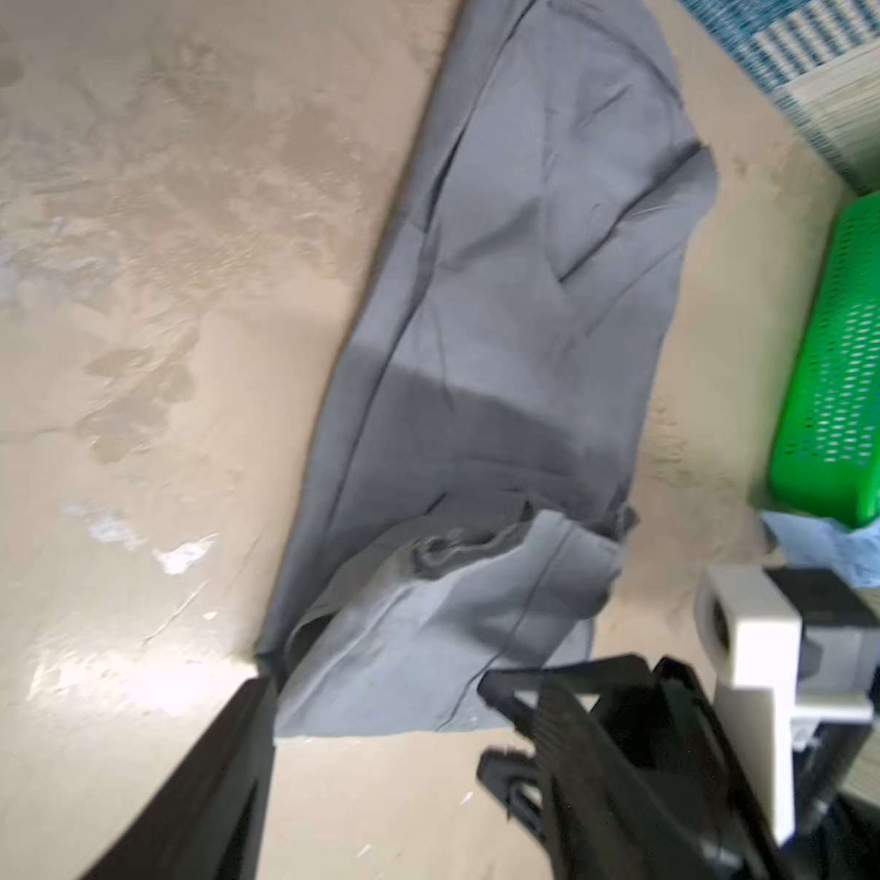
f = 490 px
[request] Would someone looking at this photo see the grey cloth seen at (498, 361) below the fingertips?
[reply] No
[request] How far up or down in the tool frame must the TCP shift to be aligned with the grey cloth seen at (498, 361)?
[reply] Down 26 mm
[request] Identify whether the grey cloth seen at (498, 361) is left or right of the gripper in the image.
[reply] Right
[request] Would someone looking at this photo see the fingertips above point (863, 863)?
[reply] Yes
